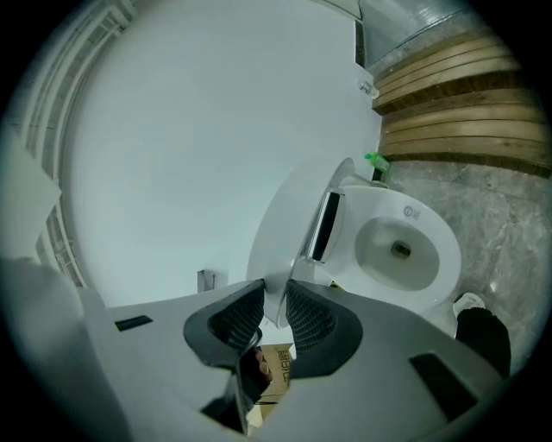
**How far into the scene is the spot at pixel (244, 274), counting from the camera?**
Depth: 30.0in.

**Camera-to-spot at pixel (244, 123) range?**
I'd say 21.8in.

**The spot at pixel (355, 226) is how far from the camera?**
The camera is 17.5in from the spot at pixel (355, 226).

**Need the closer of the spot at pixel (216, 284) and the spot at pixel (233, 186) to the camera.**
The spot at pixel (233, 186) is the nearer one.

